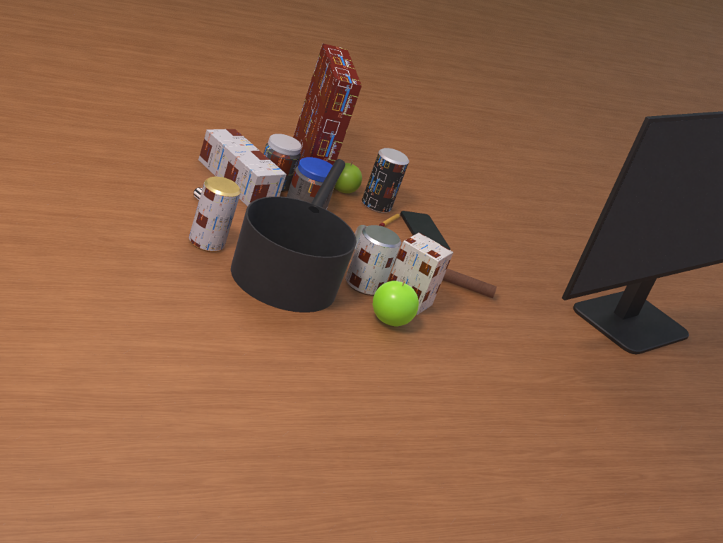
Find the distance between the can @ column 385, row 180 and the camera. [cm]

247 centimetres

Report the depth value at the box @ column 241, row 165. [cm]

235 centimetres

Between the spot at column 381, row 117 and the pot @ column 299, row 232, what's closest to the camera?

the pot @ column 299, row 232

Which of the two, the spot at column 192, row 163 or the spot at column 246, row 271, is further from the camera?

the spot at column 192, row 163

Looking at this photo, what's the depth of the spot at column 217, row 209? [cm]

211 centimetres

How do the spot at column 402, row 290 and the spot at column 308, row 96 compare, which is closer to the camera?

the spot at column 402, row 290

What's the camera's distance to the spot at column 585, row 256? [cm]

214 centimetres

